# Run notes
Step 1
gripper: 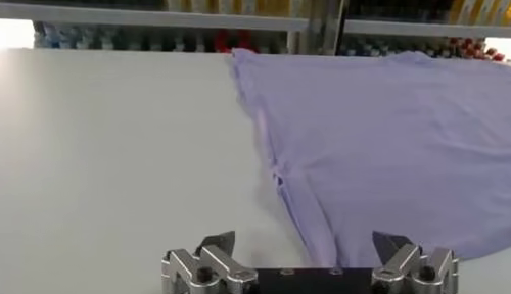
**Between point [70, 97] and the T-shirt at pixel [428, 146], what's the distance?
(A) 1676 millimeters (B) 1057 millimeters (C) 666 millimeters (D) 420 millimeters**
D

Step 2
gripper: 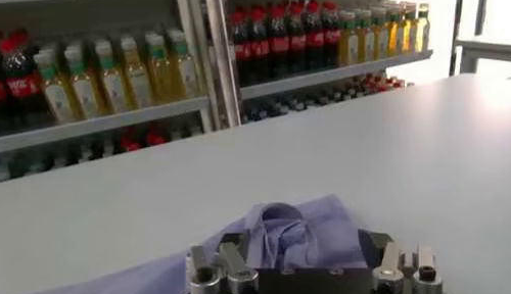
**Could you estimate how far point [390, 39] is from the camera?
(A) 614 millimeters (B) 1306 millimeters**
B

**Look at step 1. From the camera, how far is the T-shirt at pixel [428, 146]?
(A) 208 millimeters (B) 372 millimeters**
B

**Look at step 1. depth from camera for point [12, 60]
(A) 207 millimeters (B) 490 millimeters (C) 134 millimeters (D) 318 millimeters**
B

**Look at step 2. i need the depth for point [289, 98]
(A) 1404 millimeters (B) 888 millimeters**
A

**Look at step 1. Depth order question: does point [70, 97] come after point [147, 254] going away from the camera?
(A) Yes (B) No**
A

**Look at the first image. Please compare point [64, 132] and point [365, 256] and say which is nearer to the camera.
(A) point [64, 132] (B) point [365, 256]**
B

